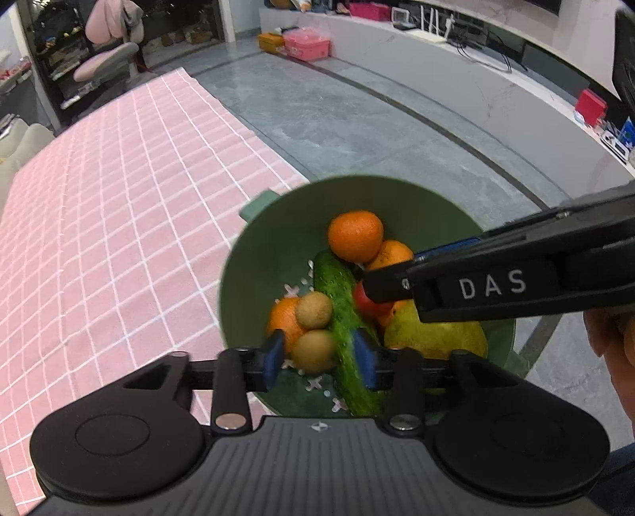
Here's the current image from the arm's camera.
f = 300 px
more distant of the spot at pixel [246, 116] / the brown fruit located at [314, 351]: The spot at pixel [246, 116].
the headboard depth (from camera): Can't see any headboard.
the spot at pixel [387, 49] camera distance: 127.5 centimetres.
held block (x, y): Held block not found.
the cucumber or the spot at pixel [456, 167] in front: The cucumber.
